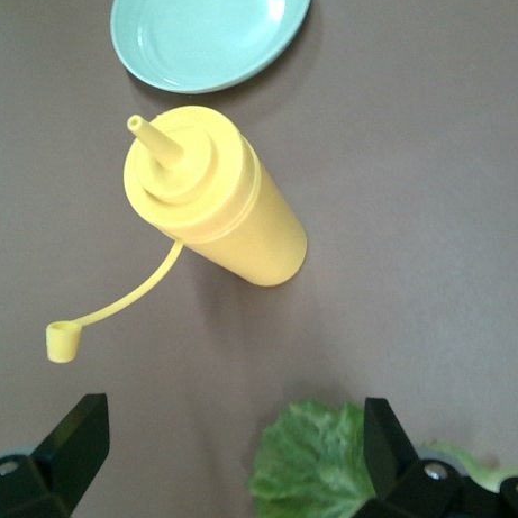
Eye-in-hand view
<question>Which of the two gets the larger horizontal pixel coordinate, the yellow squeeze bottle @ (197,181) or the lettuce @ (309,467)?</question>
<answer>the lettuce</answer>
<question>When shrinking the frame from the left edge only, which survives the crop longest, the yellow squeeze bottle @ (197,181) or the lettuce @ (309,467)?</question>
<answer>the lettuce</answer>
